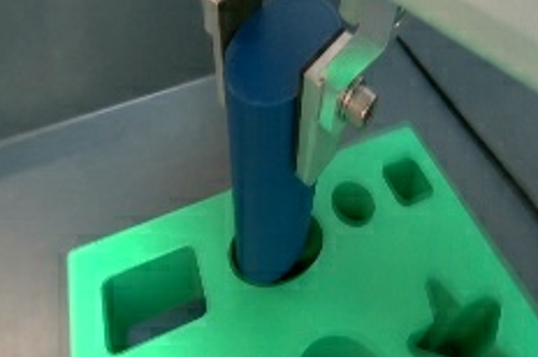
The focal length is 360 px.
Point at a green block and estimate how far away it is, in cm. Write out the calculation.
Pixel: (404, 302)
Edges: (70, 310), (536, 310)
Size in pixels = 536 - 70 = 466 px
Real size ~ 24.4 cm
Distance from the camera = focal length * real size / size in pixels = 360 * 24.4 / 466 = 18.8 cm
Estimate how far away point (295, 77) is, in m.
0.120
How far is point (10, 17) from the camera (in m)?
0.270
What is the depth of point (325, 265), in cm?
20.1
